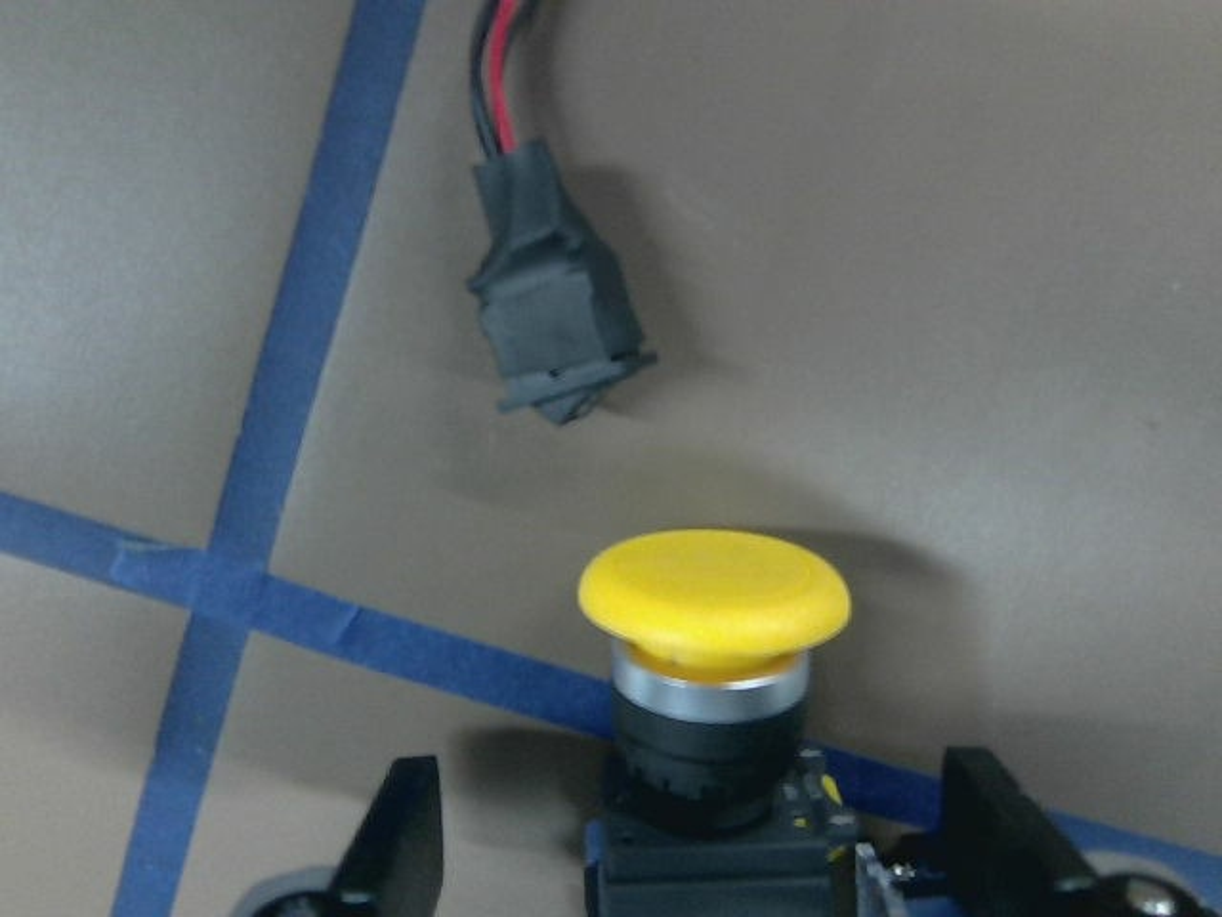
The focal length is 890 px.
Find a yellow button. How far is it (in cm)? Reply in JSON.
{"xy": [711, 600], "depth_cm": 12.2}
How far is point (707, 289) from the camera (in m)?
0.143
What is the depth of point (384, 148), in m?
0.137
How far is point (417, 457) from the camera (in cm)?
14.5
